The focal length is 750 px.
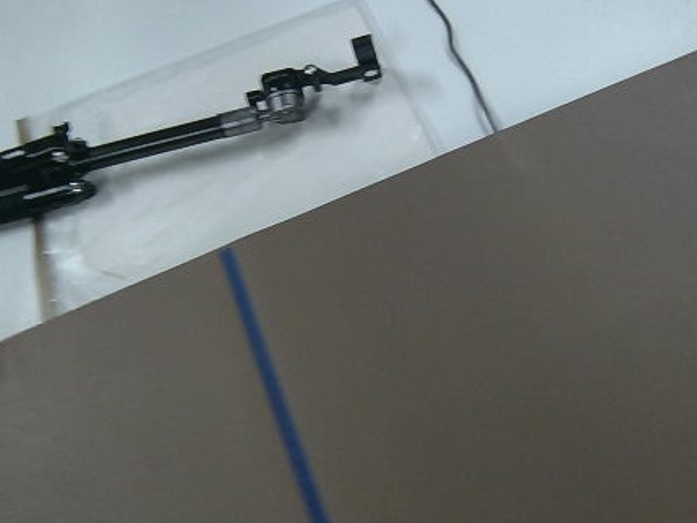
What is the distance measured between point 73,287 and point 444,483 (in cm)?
39.1

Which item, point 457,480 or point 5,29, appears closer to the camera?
point 457,480

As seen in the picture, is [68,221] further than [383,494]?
Yes

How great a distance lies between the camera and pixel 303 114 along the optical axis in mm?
706

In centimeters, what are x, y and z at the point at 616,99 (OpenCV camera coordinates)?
(19.1, -11.6, 52.4)

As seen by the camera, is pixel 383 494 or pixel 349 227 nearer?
pixel 383 494

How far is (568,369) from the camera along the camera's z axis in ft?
1.438

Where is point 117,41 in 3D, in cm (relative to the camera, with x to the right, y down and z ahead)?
(-23.9, -22.9, 80.7)

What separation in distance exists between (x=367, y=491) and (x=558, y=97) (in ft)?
1.320

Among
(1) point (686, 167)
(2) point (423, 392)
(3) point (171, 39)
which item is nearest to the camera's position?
(2) point (423, 392)

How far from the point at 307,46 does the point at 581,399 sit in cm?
46.8

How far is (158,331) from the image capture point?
1.683 ft

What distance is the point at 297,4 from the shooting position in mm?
783

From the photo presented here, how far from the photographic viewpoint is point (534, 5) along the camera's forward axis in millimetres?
721

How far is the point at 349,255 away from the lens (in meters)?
0.510

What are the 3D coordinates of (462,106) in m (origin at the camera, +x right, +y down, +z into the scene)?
(0.104, -0.142, 0.680)

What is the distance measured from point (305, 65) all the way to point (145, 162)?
17.7 centimetres

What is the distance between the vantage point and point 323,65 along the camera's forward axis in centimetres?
73.3

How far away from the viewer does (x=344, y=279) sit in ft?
1.645

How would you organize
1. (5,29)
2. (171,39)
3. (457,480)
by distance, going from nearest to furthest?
(457,480) → (171,39) → (5,29)

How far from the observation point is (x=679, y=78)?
1.708 ft

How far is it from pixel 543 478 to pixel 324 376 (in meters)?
0.145

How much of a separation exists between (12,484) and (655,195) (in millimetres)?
447
